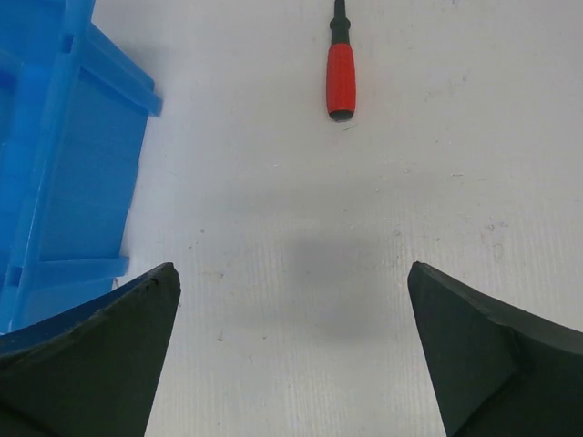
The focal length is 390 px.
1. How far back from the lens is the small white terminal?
not in this picture
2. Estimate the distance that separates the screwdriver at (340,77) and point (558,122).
around 6.5 in
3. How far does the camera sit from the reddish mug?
not in view
